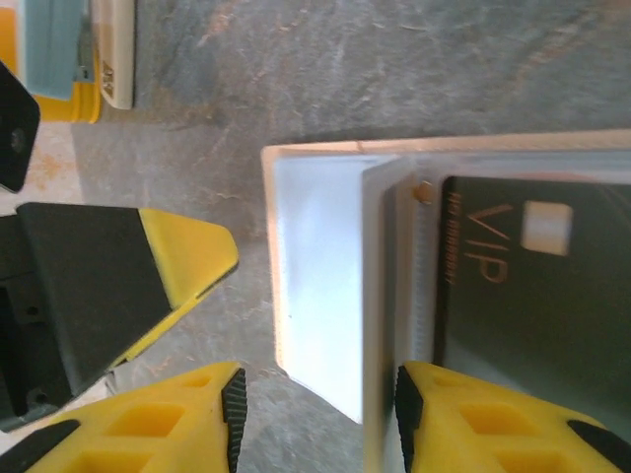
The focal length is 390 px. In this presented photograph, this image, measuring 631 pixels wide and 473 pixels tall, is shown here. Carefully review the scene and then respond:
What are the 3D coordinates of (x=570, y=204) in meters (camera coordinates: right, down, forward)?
(0.053, -0.006, 0.080)

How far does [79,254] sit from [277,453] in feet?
0.528

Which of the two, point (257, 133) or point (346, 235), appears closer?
point (346, 235)

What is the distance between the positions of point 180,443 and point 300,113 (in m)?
0.123

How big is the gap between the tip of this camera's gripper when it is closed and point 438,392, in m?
0.031

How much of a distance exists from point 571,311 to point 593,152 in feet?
0.113

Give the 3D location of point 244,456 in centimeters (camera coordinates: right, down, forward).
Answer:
(-5.0, 14.7, 25.2)

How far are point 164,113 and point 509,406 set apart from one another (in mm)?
250

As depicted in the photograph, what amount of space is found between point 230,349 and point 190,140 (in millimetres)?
129

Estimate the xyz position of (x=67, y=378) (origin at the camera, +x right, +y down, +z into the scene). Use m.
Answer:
(-0.075, 0.043, 0.114)

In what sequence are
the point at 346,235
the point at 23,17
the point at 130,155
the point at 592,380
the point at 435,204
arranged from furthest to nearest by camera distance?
the point at 130,155 → the point at 23,17 → the point at 346,235 → the point at 435,204 → the point at 592,380

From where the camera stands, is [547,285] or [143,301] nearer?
[547,285]

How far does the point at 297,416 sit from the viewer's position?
193 mm

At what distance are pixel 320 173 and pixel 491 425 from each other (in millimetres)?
95

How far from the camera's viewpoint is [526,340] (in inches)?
3.60

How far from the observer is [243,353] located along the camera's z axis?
0.738ft

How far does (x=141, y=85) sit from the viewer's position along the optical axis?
10.58 inches

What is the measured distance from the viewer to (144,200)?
30.7 centimetres

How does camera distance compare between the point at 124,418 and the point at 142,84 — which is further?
the point at 142,84

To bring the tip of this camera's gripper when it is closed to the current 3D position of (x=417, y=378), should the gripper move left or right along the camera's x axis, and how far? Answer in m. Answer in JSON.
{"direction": "right", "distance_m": 0.020}

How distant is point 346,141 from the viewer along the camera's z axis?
0.134 metres

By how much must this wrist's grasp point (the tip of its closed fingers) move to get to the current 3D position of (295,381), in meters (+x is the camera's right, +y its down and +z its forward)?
(-0.012, 0.038, 0.095)

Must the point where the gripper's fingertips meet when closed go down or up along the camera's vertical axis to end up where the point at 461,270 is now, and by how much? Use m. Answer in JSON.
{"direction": "up", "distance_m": 0.025}

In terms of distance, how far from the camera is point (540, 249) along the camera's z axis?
3.38 inches

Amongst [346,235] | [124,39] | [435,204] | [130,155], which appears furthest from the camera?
[130,155]

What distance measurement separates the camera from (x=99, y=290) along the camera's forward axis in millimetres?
117

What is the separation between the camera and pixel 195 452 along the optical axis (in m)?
0.060
